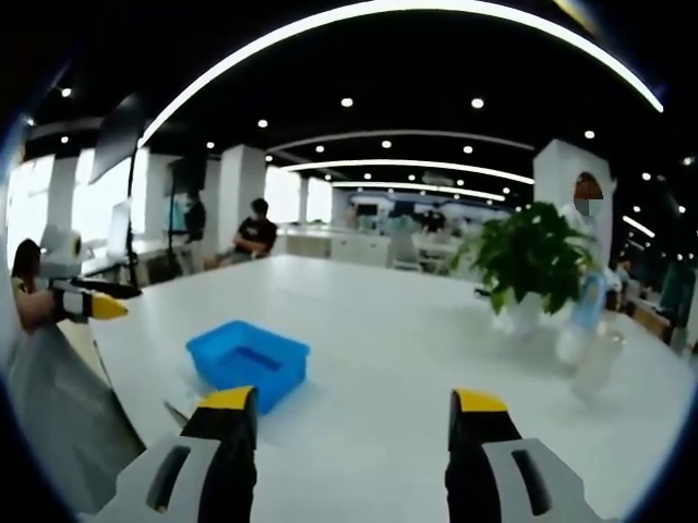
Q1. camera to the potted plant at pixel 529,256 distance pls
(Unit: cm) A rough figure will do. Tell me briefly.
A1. 37 centimeters or so.

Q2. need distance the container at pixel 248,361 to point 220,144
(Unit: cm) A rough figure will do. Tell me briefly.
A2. Roughly 431 centimeters.

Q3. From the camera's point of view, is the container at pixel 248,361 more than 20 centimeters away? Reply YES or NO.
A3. YES

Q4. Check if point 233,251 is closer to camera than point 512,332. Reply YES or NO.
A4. NO

